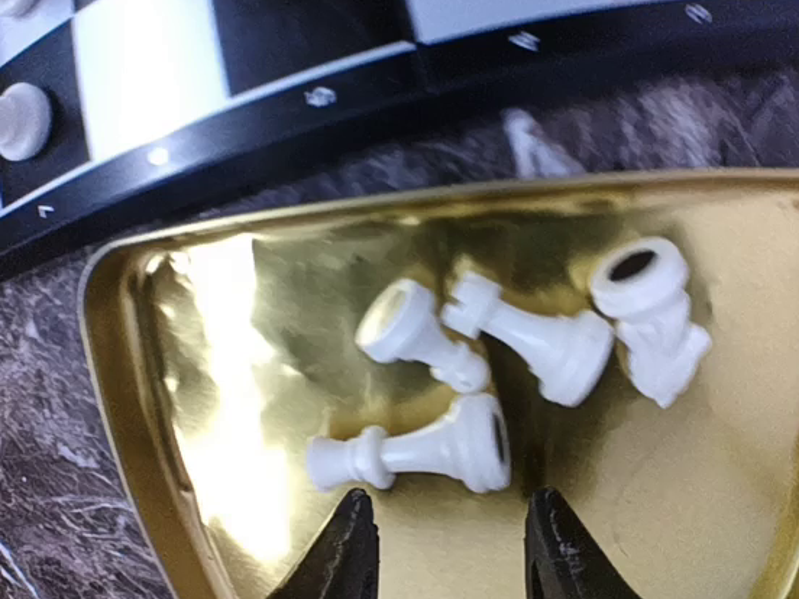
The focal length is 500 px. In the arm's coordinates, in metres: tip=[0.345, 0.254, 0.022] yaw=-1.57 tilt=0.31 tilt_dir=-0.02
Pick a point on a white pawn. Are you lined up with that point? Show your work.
White pawn: pixel (465, 446)
Where the gripper would land: (451, 495)
Gap right in the image ≈ 0.003 m
Gap up in the image ≈ 0.019 m
Image right, in the arm's axes = (cos(yaw), sin(yaw)) = (cos(-1.57), sin(-1.57)) = (0.001, -1.000)
Image up, in the arm's axes = (-sin(yaw), cos(yaw)) = (1.000, 0.001)
Move = gap right × image right + gap up × image up = 0.003 × (0.001, -1.000) + 0.019 × (1.000, 0.001) = (0.019, -0.003) m
Target = tip + move = (0.345, 0.254) + (0.019, -0.003) = (0.364, 0.251) m
Length of the move = √(0.019² + (-0.003)²) = 0.019 m
Lined up (within 0.02 m)? 0.019 < 0.02, so yes
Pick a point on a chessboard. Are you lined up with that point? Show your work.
Chessboard: pixel (210, 52)
Where the gripper would land: (451, 495)
Gap right in the image ≈ -0.040 m
Gap up in the image ≈ 0.089 m
Image right, in the arm's axes = (cos(yaw), sin(yaw)) = (cos(-1.57), sin(-1.57)) = (0.001, -1.000)
Image up, in the arm's axes = (-sin(yaw), cos(yaw)) = (1.000, 0.001)
Move = gap right × image right + gap up × image up = -0.040 × (0.001, -1.000) + 0.089 × (1.000, 0.001) = (0.089, 0.040) m
Target = tip + move = (0.345, 0.254) + (0.089, 0.040) = (0.434, 0.294) m
Length of the move = √(0.089² + 0.040²) = 0.098 m
Lined up (within 0.02 m)? 0.098 ≥ 0.02, so no
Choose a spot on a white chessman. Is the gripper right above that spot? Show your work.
White chessman: pixel (639, 284)
Where the gripper would land: (451, 495)
Gap right in the image ≈ 0.032 m
Gap up in the image ≈ 0.049 m
Image right, in the arm's axes = (cos(yaw), sin(yaw)) = (cos(-1.57), sin(-1.57)) = (0.001, -1.000)
Image up, in the arm's axes = (-sin(yaw), cos(yaw)) = (1.000, 0.001)
Move = gap right × image right + gap up × image up = 0.032 × (0.001, -1.000) + 0.049 × (1.000, 0.001) = (0.049, -0.032) m
Target = tip + move = (0.345, 0.254) + (0.049, -0.032) = (0.394, 0.222) m
Length of the move = √(0.049² + (-0.032)²) = 0.059 m
Lined up (within 0.02 m)? 0.059 ≥ 0.02, so no
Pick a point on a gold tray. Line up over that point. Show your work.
Gold tray: pixel (715, 498)
Where the gripper would land: (451, 495)
Gap right in the image ≈ 0.065 m
Gap up in the image ≈ -0.008 m
Image right, in the arm's axes = (cos(yaw), sin(yaw)) = (cos(-1.57), sin(-1.57)) = (0.001, -1.000)
Image up, in the arm's axes = (-sin(yaw), cos(yaw)) = (1.000, 0.001)
Move = gap right × image right + gap up × image up = 0.065 × (0.001, -1.000) + (-0.008) × (1.000, 0.001) = (-0.008, -0.065) m
Target = tip + move = (0.345, 0.254) + (-0.008, -0.065) = (0.337, 0.189) m
Length of the move = √((-0.008)² + (-0.065)²) = 0.065 m
Lined up before the move (within 0.02 m)? 0.065 ≥ 0.02, so no
